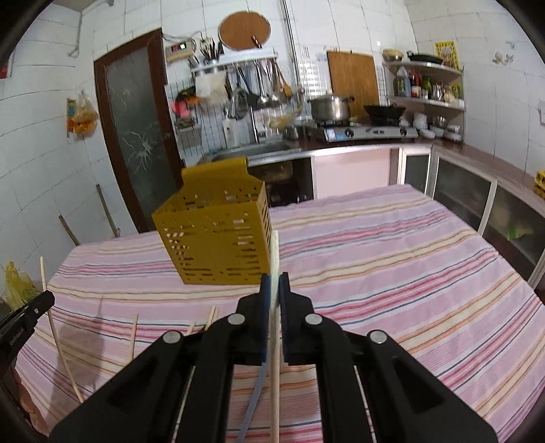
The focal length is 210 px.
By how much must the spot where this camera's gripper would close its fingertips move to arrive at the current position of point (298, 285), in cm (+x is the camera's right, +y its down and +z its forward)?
(3.5, 5.0, 15.5)

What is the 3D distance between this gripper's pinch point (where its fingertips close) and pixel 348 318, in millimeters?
149

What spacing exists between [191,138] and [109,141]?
2.472ft

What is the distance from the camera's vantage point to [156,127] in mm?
1285

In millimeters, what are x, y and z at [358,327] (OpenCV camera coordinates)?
(99, 120, 209)

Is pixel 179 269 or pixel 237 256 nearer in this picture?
pixel 237 256

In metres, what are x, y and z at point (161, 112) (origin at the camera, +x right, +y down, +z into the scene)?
(-0.827, -0.819, 1.231)

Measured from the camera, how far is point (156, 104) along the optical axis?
3.905ft

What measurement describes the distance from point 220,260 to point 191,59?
149.2 centimetres

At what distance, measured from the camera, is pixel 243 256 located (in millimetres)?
277

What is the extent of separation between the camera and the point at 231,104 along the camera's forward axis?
1210mm

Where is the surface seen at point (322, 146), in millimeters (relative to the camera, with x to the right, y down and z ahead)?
(259, -406, 1032)

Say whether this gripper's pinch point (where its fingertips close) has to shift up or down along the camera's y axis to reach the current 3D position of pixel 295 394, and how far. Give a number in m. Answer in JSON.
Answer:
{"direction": "down", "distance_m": 0.131}

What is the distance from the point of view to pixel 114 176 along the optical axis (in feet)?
4.504

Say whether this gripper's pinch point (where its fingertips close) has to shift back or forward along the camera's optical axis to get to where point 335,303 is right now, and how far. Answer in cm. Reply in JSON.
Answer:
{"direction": "forward", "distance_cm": 11.6}

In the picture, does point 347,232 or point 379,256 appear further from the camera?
point 347,232

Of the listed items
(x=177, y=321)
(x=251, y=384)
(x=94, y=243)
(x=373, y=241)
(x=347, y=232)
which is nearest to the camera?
(x=251, y=384)

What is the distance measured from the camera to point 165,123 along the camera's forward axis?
4.190ft

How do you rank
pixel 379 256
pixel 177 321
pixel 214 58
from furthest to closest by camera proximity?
pixel 214 58 > pixel 379 256 > pixel 177 321

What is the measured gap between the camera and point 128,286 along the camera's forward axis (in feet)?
1.025

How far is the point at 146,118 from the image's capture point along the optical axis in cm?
123.2

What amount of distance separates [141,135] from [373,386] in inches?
70.29

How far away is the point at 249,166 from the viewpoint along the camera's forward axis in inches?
38.18

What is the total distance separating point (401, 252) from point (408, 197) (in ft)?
0.684

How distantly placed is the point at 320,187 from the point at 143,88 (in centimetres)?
147.3

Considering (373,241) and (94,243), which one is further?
(94,243)

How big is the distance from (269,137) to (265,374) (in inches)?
56.45
